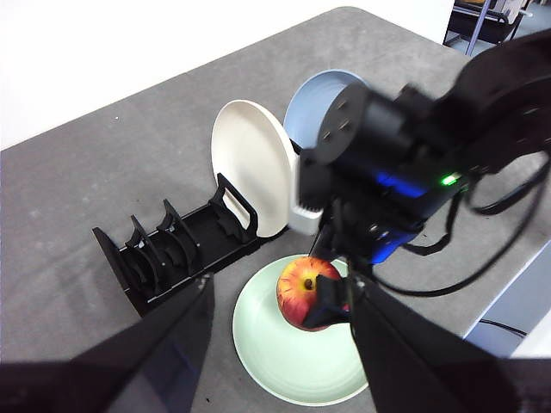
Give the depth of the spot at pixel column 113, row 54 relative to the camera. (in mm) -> 792 mm.
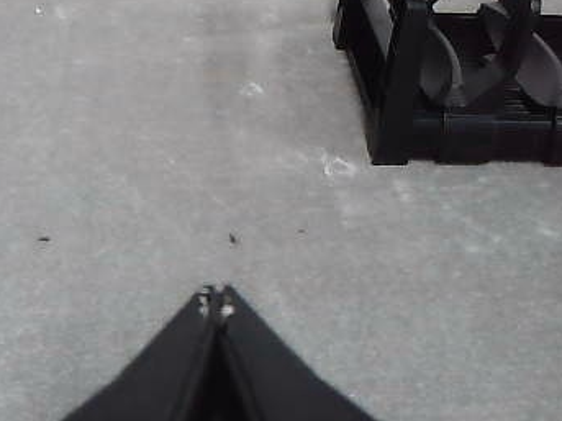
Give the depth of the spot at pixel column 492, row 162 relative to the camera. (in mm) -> 348 mm.
